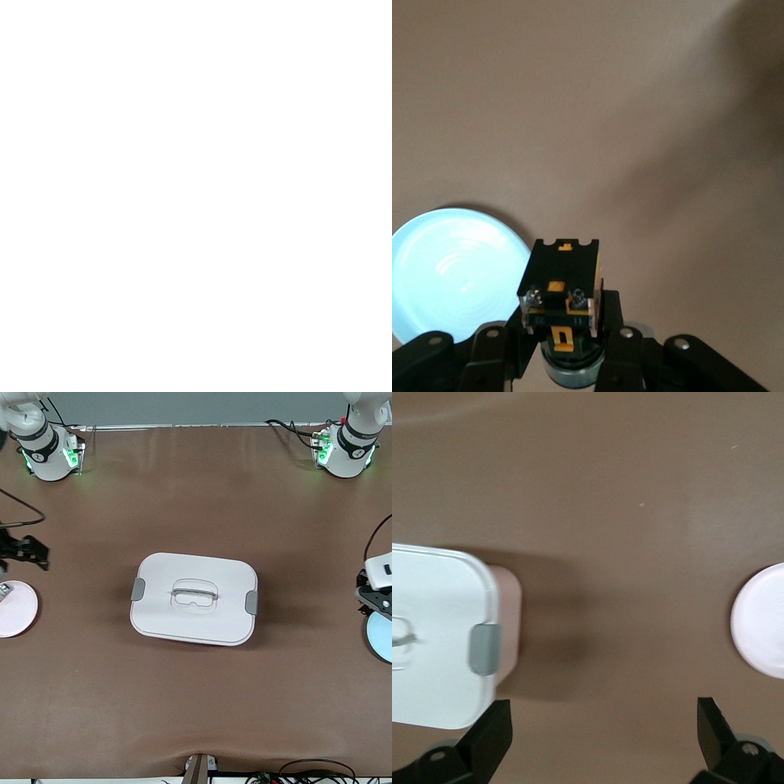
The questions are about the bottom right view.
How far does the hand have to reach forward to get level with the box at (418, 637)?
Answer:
244 millimeters
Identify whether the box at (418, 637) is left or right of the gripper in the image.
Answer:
left
